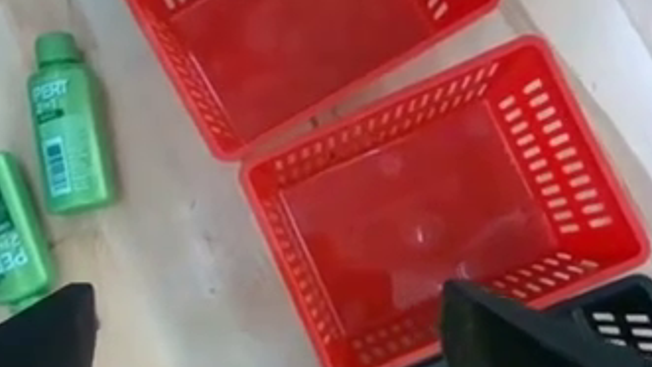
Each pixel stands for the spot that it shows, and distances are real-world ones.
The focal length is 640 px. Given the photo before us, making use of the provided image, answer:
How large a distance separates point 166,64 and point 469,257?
0.18 m

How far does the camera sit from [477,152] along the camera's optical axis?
0.36 m

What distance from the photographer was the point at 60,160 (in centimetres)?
32.4

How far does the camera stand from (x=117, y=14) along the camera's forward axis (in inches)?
14.25

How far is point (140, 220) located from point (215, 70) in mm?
94

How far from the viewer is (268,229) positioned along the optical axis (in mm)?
292

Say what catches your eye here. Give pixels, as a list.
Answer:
- red baskets (371, 70)

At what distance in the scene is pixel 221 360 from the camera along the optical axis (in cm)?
34.1

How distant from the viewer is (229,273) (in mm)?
347

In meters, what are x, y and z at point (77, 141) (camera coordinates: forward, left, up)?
(0.327, 0.131, 0.023)

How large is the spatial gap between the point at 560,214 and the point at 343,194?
0.11 m

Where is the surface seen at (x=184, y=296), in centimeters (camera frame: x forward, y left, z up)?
(34.4, 7.8, -6.2)

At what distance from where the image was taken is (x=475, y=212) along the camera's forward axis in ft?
1.17

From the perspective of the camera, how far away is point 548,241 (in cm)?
35.5
